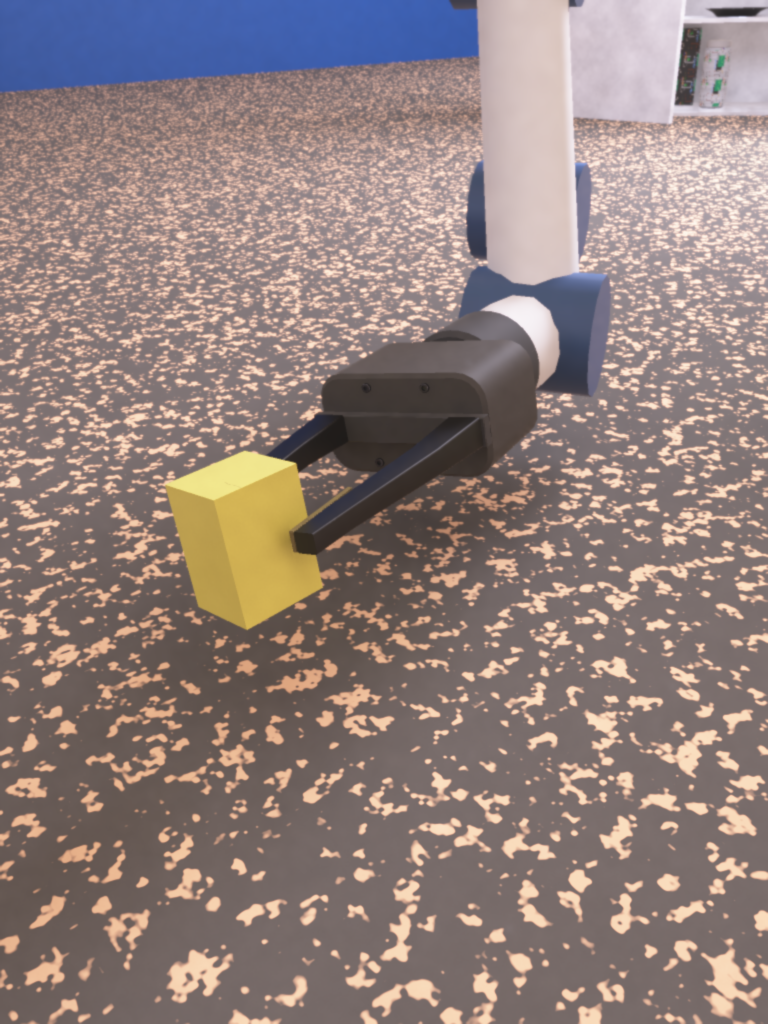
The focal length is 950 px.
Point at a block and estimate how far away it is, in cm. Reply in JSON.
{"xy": [243, 537], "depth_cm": 36.3}
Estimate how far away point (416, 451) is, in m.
0.428
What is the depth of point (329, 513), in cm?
38.1
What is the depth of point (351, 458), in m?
0.511
